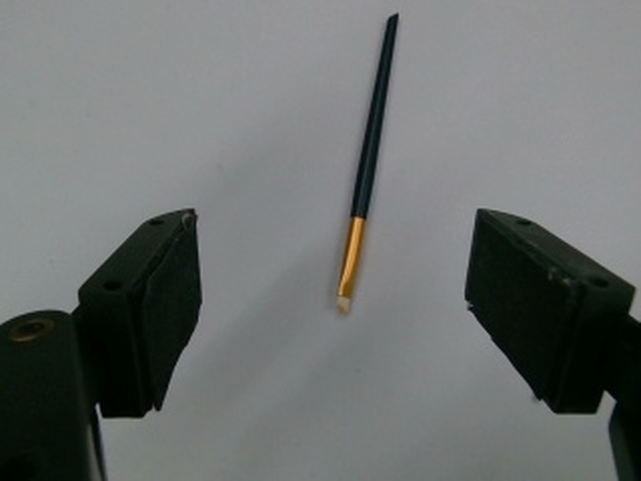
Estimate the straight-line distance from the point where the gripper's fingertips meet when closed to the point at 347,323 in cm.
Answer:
8.7

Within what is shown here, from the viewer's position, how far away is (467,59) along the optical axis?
0.218 m

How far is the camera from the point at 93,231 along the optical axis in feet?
0.661

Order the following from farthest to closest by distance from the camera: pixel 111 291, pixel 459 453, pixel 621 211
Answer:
pixel 621 211, pixel 459 453, pixel 111 291

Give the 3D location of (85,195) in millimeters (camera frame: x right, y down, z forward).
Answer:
(-113, -22, 205)

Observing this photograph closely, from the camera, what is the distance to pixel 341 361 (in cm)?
18.9

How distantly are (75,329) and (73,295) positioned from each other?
0.484ft

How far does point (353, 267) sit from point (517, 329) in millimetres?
106

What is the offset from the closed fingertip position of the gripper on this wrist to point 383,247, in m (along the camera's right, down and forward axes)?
(0.022, 0.001, 0.087)

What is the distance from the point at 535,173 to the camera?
0.674 ft

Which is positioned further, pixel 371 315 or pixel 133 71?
pixel 133 71

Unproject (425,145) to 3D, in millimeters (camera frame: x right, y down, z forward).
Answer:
(50, -45, 209)

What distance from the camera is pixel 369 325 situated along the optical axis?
0.192 metres

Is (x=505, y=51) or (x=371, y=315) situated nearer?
(x=371, y=315)

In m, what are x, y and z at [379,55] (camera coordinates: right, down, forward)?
(0.030, -0.093, 0.219)

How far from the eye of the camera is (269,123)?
21.2 centimetres

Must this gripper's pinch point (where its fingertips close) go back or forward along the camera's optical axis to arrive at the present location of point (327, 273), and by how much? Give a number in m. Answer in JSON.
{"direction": "forward", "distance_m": 0.085}

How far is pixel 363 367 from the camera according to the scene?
0.617 ft

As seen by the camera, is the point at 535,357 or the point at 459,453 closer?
the point at 535,357

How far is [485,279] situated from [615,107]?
171 mm

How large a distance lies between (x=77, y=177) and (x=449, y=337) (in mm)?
190

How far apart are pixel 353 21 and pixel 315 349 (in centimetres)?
16.5

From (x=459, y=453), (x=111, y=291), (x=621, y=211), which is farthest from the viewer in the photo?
(x=621, y=211)

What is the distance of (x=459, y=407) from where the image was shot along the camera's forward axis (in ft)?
0.605

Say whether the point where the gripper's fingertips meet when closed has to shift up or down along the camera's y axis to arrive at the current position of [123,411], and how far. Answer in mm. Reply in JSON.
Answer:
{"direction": "down", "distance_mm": 28}

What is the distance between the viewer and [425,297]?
0.194 m

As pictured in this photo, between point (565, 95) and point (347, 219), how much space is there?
0.406 ft
